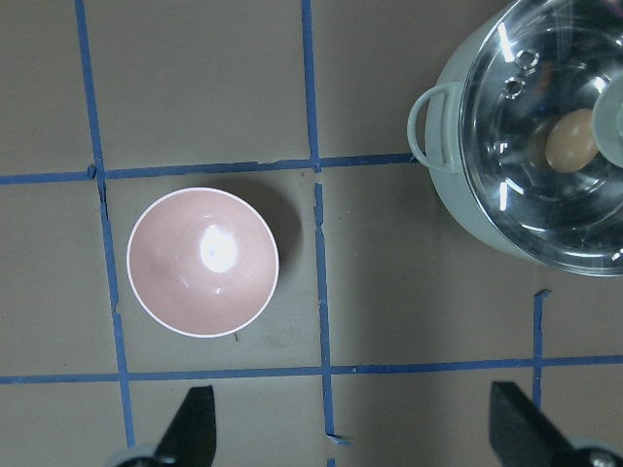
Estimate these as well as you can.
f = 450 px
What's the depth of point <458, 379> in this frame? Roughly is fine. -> Around 520 mm.
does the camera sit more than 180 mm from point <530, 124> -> yes
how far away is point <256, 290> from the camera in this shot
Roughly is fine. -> 476 mm or so.
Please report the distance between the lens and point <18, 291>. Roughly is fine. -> It's 526 mm away.
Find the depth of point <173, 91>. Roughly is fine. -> I'd estimate 486 mm.
